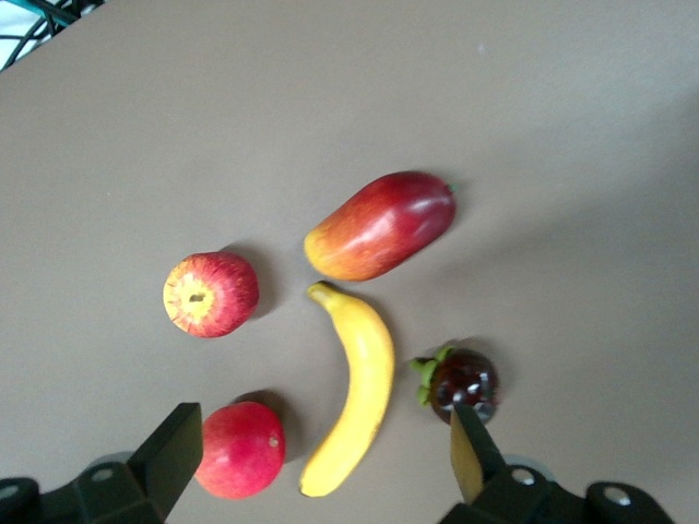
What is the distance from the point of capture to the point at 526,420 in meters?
0.36

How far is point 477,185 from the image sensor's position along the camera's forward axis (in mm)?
344

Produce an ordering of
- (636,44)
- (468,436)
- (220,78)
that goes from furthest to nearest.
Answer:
1. (220,78)
2. (636,44)
3. (468,436)

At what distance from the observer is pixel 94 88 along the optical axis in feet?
1.26

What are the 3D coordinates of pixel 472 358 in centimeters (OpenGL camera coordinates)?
(9.2, -7.1, -32.6)

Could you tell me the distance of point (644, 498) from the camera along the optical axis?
96 millimetres

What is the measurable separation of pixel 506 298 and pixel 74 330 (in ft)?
1.36

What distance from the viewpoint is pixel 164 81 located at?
1.223 ft

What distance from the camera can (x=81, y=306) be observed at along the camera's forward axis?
415 millimetres

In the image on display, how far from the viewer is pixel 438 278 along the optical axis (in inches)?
14.14

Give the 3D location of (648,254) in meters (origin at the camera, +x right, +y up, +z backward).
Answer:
(0.233, 0.009, -0.331)

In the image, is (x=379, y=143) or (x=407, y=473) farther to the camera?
(x=407, y=473)

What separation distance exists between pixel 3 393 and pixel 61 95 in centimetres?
31.3

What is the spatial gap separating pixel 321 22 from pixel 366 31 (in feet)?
0.12

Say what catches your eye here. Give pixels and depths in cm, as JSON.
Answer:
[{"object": "dark fruit", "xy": [462, 384], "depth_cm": 31.7}, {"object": "mango-like fruit", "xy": [380, 225], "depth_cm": 30.6}, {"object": "plain red round fruit", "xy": [243, 449], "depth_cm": 33.9}, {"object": "streaked apple", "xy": [210, 295], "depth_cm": 32.7}]

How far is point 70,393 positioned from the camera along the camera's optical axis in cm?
43.0

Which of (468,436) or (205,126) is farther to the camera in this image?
(205,126)

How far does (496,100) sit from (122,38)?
32.9 centimetres
